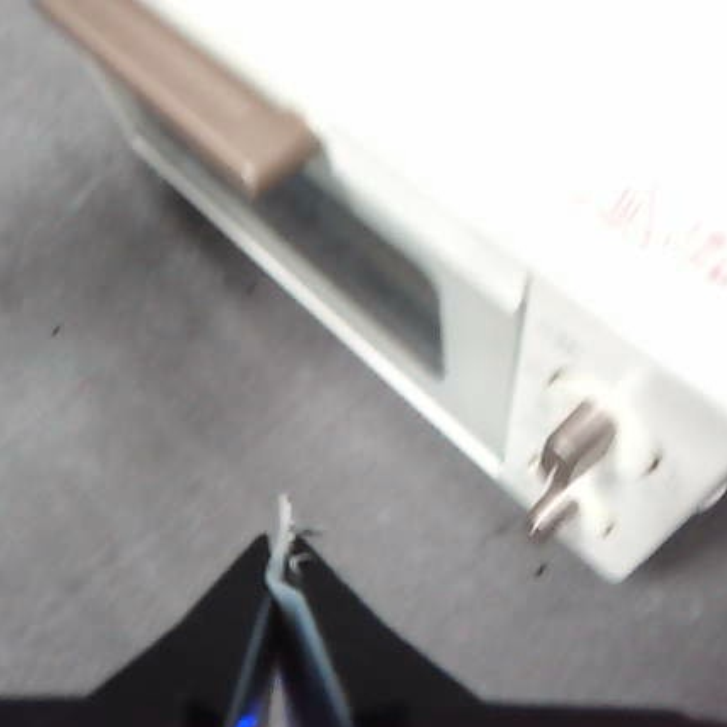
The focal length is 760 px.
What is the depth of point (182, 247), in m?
0.461
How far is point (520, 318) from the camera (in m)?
0.214
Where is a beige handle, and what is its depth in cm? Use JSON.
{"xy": [247, 136], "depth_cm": 23.3}
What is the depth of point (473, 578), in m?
0.355
